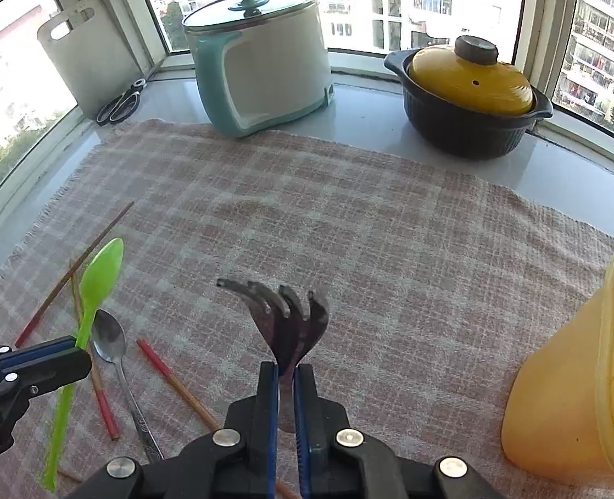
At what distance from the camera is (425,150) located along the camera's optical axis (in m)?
0.36

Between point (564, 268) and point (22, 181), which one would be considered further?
point (22, 181)

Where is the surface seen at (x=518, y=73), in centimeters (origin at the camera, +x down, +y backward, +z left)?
(-20.5, -29.1, -24.2)

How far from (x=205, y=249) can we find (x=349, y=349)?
161 mm

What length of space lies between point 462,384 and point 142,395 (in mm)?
251

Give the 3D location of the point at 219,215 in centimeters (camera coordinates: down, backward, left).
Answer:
(-3.4, -32.4, 8.6)

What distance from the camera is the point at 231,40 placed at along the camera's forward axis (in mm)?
291

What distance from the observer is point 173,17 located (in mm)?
511

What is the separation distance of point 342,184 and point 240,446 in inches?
11.49

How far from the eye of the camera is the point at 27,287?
1.026 feet

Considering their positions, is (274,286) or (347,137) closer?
(274,286)

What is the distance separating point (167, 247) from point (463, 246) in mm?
281

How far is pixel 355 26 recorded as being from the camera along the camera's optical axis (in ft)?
1.43

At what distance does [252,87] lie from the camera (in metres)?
0.34

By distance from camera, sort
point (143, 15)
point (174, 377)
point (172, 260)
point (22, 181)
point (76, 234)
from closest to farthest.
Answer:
point (174, 377)
point (172, 260)
point (76, 234)
point (22, 181)
point (143, 15)

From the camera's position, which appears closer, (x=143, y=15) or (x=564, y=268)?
(x=564, y=268)

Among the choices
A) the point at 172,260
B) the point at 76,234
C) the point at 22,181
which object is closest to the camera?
the point at 172,260

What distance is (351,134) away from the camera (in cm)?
38.6

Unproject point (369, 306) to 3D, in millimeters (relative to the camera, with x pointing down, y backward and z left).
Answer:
(44, -260, -49)

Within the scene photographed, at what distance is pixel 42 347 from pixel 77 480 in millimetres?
161

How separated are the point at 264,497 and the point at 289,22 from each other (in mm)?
386

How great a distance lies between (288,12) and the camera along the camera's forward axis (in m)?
0.29

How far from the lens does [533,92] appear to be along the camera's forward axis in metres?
0.30
